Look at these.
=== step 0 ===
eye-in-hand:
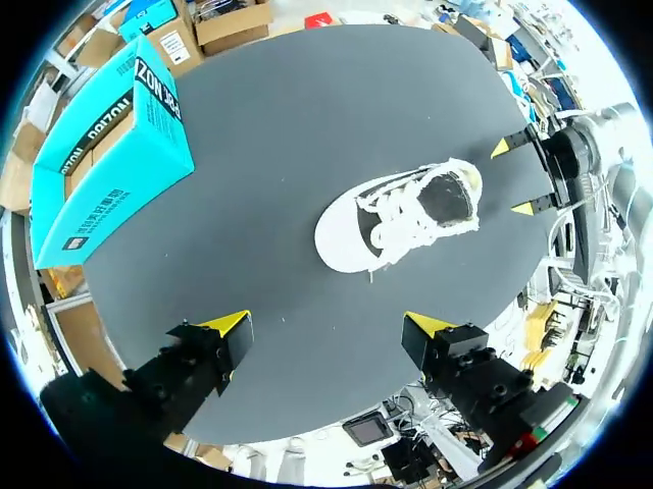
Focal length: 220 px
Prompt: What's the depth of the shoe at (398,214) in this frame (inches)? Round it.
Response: 8 inches

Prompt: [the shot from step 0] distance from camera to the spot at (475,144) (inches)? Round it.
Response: 12 inches

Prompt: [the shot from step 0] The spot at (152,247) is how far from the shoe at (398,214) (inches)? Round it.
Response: 13 inches

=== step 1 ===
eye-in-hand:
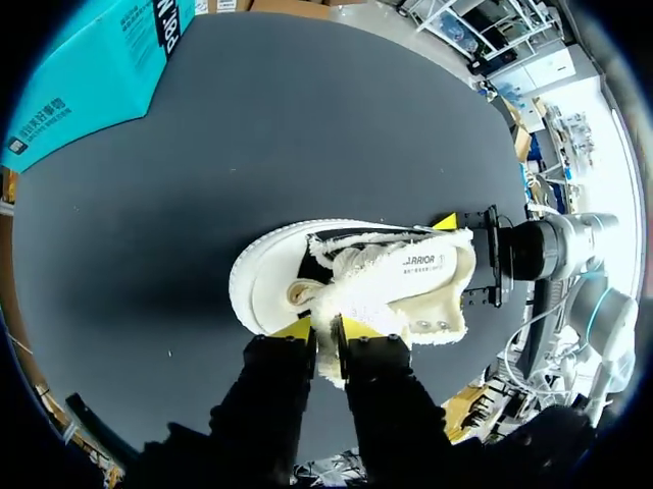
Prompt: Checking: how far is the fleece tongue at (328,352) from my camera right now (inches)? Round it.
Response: 4 inches

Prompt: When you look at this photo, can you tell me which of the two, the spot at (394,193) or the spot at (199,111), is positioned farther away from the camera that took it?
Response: the spot at (394,193)

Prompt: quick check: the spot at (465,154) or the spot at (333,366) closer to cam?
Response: the spot at (333,366)

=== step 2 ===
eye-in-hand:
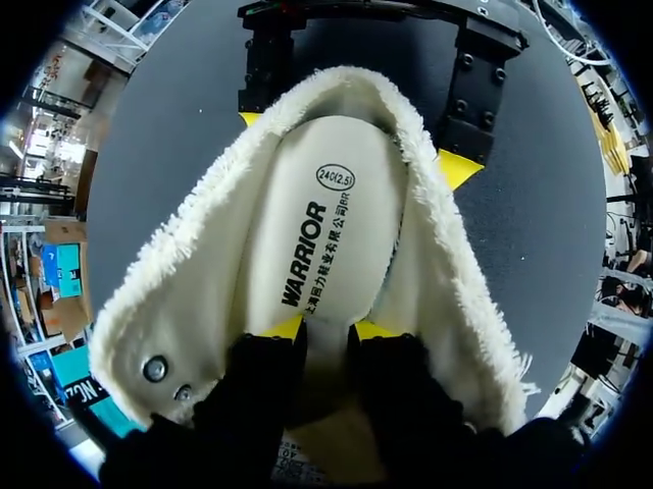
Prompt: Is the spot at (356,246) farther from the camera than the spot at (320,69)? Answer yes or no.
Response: no

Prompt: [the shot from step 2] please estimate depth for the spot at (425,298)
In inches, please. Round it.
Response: 3 inches

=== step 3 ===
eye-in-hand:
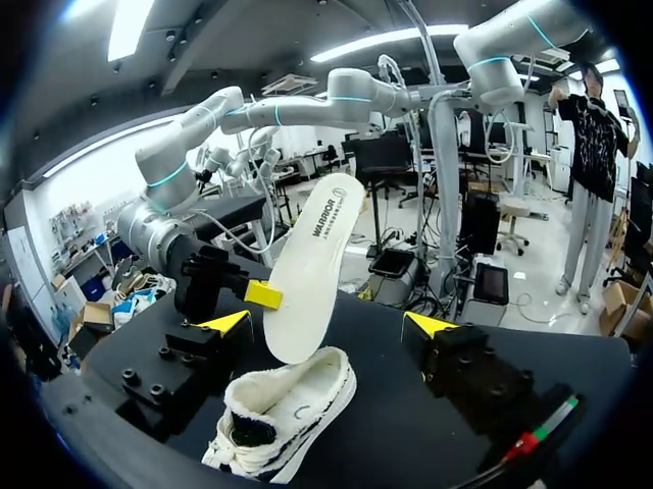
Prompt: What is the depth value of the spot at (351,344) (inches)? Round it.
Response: 12 inches

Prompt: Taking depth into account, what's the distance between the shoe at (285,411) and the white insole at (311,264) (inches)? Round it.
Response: 8 inches

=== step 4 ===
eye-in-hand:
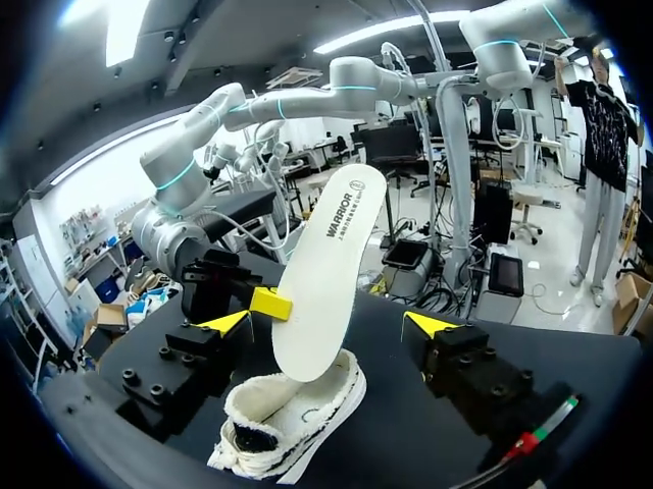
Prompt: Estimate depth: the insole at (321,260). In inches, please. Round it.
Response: 8 inches

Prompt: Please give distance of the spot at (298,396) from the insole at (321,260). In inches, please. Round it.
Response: 7 inches

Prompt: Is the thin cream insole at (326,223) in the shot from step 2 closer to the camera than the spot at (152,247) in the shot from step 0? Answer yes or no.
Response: yes

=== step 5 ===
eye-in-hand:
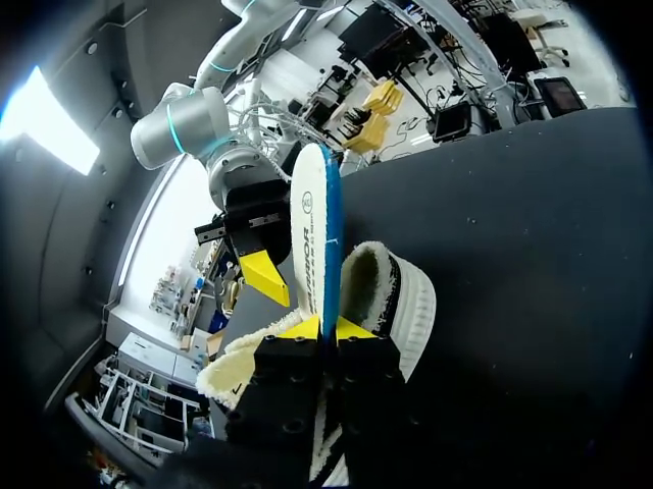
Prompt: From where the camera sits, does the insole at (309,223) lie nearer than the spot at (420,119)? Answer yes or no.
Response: yes

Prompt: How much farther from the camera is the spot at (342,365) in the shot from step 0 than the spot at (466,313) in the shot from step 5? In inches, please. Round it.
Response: 7 inches

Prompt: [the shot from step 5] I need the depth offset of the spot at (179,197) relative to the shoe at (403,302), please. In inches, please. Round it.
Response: 143 inches

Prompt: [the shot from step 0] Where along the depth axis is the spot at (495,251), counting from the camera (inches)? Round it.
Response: 13 inches

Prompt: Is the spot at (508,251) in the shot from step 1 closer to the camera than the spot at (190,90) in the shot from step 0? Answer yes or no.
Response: yes

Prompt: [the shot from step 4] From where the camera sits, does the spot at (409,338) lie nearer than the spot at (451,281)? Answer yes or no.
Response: yes

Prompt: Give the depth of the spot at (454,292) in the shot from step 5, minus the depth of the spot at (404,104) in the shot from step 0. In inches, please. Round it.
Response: -7 inches

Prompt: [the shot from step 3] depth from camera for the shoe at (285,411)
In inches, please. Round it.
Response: 8 inches

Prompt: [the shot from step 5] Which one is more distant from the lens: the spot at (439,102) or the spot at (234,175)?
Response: the spot at (439,102)

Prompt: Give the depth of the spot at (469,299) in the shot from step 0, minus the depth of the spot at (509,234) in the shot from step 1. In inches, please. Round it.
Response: 4 inches

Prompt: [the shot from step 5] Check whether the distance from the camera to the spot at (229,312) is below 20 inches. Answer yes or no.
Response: no

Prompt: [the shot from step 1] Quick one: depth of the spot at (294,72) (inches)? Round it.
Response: 8 inches

